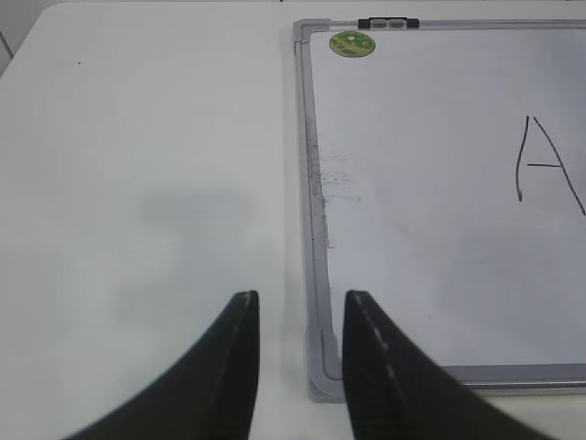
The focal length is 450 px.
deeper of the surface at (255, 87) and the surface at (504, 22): The surface at (504, 22)
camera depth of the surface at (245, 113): 46 cm
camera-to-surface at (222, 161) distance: 42 cm
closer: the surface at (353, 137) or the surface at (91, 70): The surface at (353, 137)
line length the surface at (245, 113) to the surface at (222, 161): 7 cm
